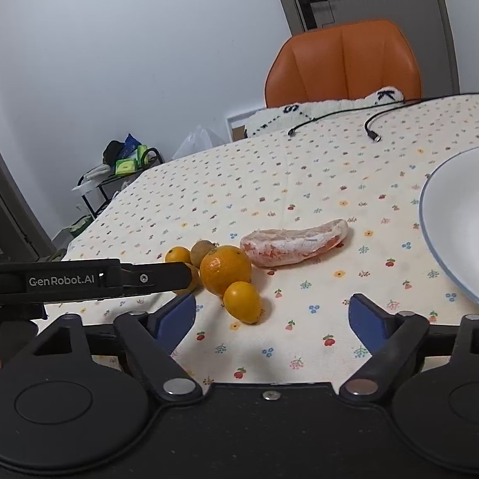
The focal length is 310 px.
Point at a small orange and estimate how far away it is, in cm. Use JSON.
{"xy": [226, 264], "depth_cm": 21.3}
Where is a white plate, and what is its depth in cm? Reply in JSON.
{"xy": [465, 226], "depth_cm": 19.2}
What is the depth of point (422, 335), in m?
0.077
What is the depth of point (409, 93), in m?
0.680
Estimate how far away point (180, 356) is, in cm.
19.1
